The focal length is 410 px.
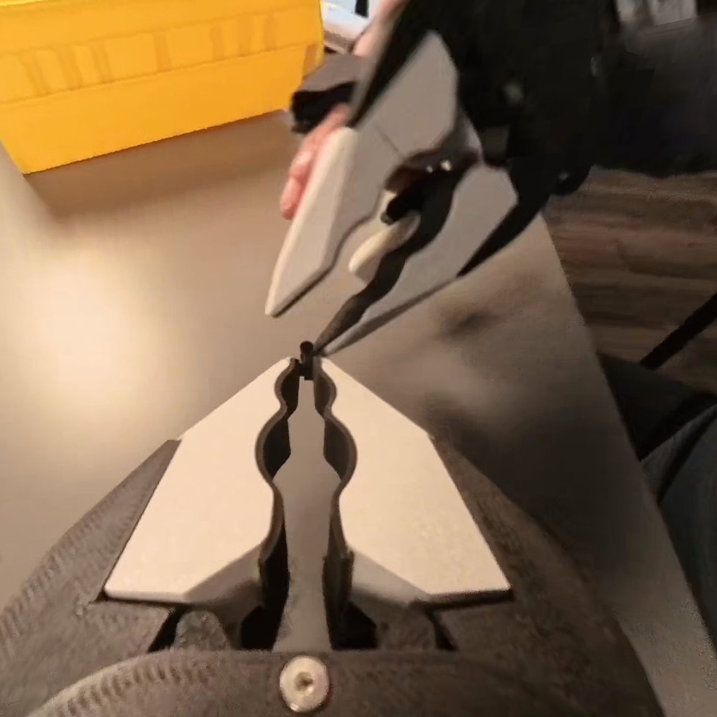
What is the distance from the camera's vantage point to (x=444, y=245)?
0.555 feet

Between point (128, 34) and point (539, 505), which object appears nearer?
point (539, 505)

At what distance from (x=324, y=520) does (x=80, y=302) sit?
0.204 metres

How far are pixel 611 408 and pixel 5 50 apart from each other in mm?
439

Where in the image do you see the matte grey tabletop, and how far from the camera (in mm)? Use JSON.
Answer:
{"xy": [96, 339], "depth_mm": 226}

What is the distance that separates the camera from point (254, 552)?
6.5 centimetres

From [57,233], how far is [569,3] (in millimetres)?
311

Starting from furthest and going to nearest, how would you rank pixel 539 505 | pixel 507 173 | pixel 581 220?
pixel 581 220 > pixel 539 505 > pixel 507 173

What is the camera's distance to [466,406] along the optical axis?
0.231 metres

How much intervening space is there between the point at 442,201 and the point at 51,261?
0.256 meters

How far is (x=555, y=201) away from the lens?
1752 mm

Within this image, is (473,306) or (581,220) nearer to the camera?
(473,306)

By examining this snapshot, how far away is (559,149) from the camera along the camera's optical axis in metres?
0.182

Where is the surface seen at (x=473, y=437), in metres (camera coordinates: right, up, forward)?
(0.058, -0.043, 0.219)

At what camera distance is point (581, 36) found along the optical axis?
17.2 cm

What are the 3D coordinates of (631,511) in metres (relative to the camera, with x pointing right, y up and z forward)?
(0.127, -0.074, 0.203)

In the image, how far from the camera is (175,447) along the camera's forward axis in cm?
8.7

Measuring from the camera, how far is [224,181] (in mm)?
350
